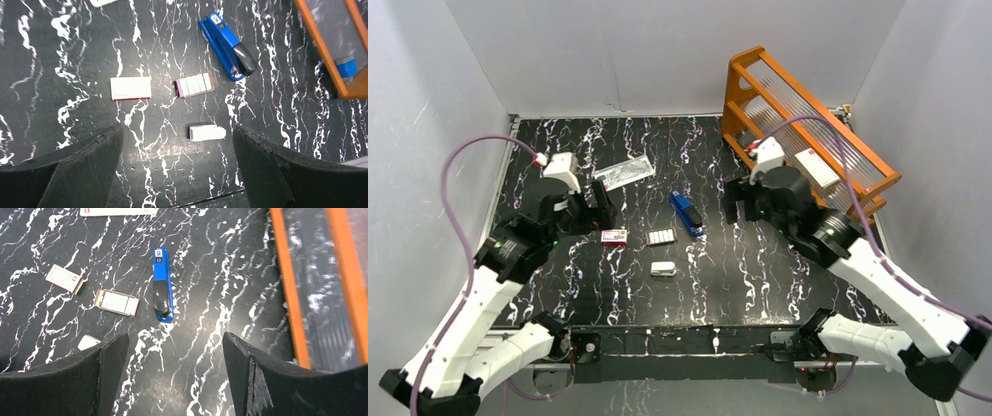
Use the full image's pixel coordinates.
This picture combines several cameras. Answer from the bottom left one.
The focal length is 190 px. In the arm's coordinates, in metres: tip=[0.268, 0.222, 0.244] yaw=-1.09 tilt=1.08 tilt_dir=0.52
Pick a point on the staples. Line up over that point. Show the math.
Staples: pixel (117, 302)
Where the gripper would land: (187, 345)
Gap right in the picture ≈ -0.143 m
Gap up in the picture ≈ 0.089 m
Picture right, in the arm's axes = (cos(yaw), sin(yaw)) = (cos(-1.09), sin(-1.09)) = (0.462, -0.887)
Picture up, in the arm's axes = (-sin(yaw), cos(yaw)) = (0.887, 0.462)
Move = gap right · picture right + gap up · picture up = -0.143 · (0.462, -0.887) + 0.089 · (0.887, 0.462) = (0.013, 0.168) m
New position = tip + move = (0.268, 0.222) + (0.013, 0.168) = (0.281, 0.390) m
Distance to move = √(0.013² + 0.168²) = 0.169 m
Already lined up (within 0.02 m)? 0.169 ≥ 0.02, so no
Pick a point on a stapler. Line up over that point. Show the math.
Stapler: pixel (163, 283)
Where the gripper would land: (187, 345)
Gap right in the picture ≈ -0.040 m
Gap up in the picture ≈ 0.108 m
Picture right, in the arm's axes = (cos(yaw), sin(yaw)) = (cos(-1.09), sin(-1.09)) = (0.462, -0.887)
Picture up, in the arm's axes = (-sin(yaw), cos(yaw)) = (0.887, 0.462)
Move = gap right · picture right + gap up · picture up = -0.040 · (0.462, -0.887) + 0.108 · (0.887, 0.462) = (0.077, 0.085) m
New position = tip + move = (0.268, 0.222) + (0.077, 0.085) = (0.345, 0.307) m
Distance to move = √(0.077² + 0.085²) = 0.115 m
Already lined up (within 0.02 m)? 0.115 ≥ 0.02, so no
